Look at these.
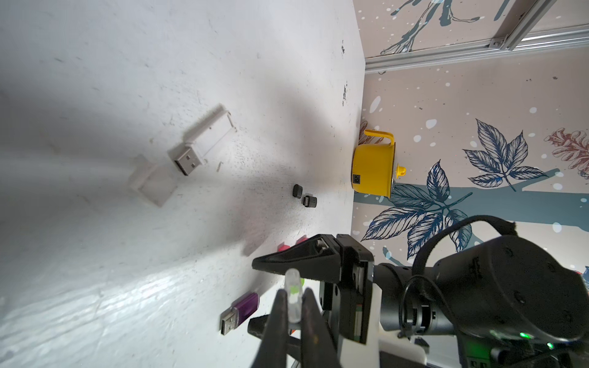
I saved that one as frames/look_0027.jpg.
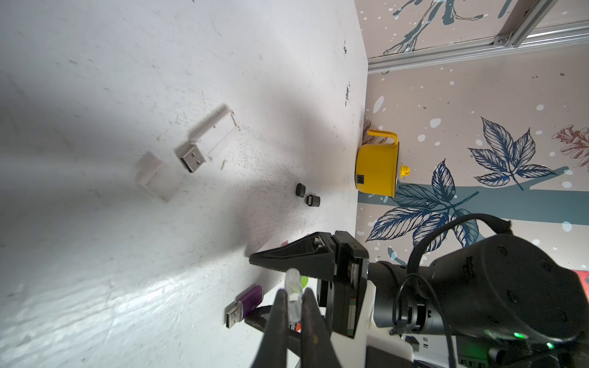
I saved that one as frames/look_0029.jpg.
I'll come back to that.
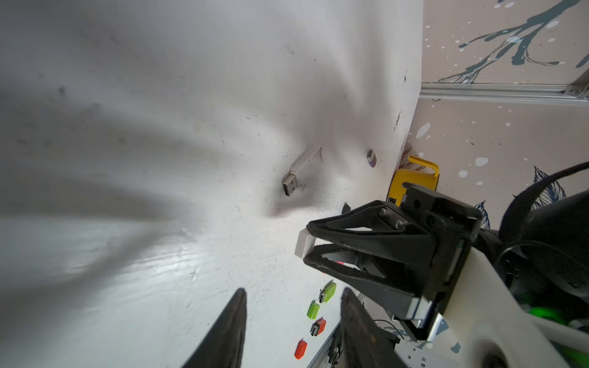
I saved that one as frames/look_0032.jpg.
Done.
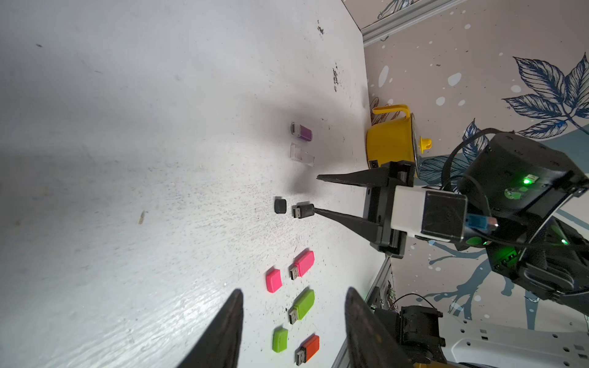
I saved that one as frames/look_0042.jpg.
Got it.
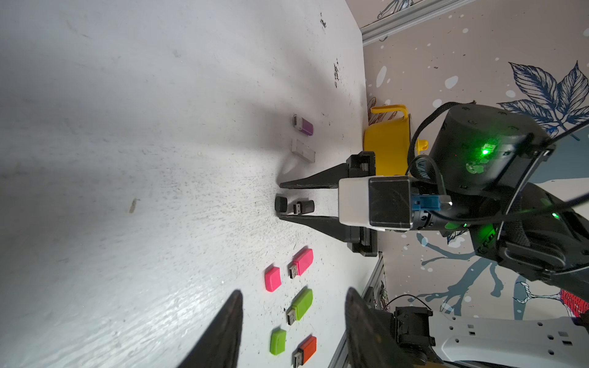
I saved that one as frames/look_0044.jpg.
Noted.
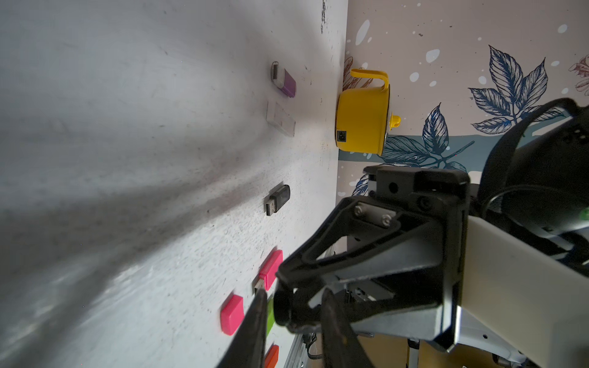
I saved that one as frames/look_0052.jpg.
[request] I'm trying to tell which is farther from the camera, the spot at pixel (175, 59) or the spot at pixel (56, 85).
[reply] the spot at pixel (175, 59)
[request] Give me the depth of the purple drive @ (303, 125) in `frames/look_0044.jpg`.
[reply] 296 mm
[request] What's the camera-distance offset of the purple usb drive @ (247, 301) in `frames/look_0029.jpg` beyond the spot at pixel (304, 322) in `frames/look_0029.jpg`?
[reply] 122 mm
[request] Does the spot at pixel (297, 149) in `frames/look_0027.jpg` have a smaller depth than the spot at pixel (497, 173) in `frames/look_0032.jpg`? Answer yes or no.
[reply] yes
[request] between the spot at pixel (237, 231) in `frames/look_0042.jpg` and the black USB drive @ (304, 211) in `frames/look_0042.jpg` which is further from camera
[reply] the black USB drive @ (304, 211) in `frames/look_0042.jpg`
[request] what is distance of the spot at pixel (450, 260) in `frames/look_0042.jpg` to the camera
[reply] 643 mm
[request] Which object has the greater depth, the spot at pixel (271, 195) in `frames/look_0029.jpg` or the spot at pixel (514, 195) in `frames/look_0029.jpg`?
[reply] the spot at pixel (514, 195) in `frames/look_0029.jpg`
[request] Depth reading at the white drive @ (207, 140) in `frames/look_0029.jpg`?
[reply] 140 mm
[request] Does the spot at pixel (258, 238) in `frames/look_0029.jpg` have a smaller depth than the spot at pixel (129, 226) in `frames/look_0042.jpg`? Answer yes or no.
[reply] no
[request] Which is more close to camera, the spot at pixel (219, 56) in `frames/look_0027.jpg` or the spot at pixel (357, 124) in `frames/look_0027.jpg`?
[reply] the spot at pixel (219, 56) in `frames/look_0027.jpg`
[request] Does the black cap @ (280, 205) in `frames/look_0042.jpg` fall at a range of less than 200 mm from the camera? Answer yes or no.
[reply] no
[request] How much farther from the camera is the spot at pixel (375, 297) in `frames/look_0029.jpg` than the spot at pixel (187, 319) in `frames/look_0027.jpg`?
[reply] 33 mm
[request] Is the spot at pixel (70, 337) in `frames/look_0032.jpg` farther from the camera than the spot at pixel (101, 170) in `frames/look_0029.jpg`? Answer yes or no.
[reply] no
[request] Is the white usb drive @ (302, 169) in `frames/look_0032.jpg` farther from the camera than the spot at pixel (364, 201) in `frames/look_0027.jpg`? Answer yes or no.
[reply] no
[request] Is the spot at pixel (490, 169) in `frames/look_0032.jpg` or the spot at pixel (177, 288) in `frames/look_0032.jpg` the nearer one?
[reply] the spot at pixel (177, 288) in `frames/look_0032.jpg`
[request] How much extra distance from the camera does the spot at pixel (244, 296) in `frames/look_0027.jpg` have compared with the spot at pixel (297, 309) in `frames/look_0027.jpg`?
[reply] 119 mm
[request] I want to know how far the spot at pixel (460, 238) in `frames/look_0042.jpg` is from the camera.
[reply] 141 mm
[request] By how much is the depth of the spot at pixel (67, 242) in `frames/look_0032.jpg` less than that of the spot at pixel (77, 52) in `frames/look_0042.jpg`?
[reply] 53 mm
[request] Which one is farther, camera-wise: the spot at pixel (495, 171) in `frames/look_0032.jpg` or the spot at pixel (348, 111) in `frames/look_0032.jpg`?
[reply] the spot at pixel (495, 171) in `frames/look_0032.jpg`
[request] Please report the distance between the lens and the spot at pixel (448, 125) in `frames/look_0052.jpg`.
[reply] 571 mm
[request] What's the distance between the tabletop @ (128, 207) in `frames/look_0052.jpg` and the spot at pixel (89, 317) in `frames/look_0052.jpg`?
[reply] 37 mm
